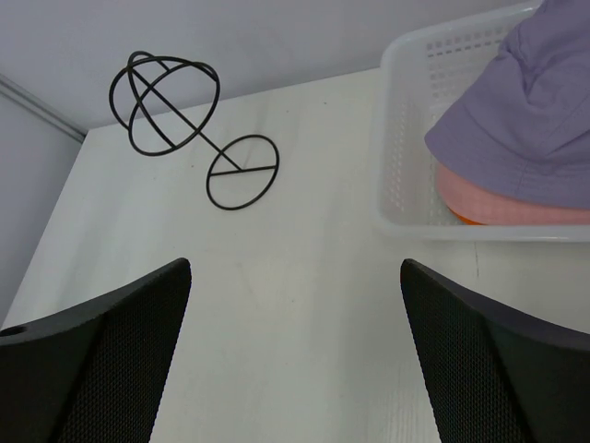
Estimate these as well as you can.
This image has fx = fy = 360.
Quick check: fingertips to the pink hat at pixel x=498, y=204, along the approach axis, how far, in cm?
around 15.8 centimeters
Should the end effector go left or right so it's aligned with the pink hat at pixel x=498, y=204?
right
